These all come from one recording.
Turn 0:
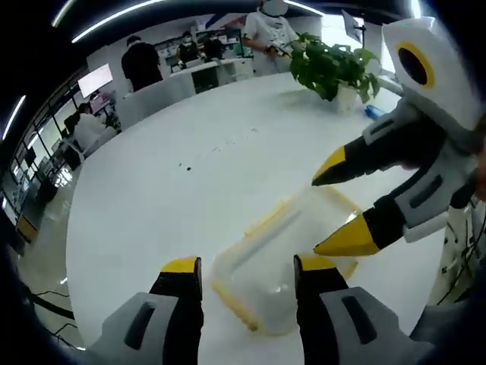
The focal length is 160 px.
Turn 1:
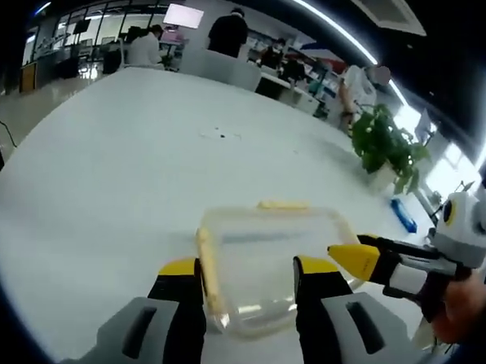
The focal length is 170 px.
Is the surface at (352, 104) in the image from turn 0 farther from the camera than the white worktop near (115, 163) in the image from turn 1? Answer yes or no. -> yes
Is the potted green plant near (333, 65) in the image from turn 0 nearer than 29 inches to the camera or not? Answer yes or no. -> yes
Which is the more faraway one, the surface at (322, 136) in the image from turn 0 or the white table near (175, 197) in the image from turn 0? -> surface at (322, 136) in the image from turn 0
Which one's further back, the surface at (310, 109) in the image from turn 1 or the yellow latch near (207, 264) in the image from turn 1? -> surface at (310, 109) in the image from turn 1
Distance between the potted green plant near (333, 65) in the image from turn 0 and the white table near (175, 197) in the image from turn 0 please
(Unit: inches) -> 22.7
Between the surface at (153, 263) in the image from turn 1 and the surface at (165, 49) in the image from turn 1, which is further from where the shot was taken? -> surface at (165, 49) in the image from turn 1
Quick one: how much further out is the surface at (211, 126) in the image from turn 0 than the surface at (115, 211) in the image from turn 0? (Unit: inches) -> 7.5
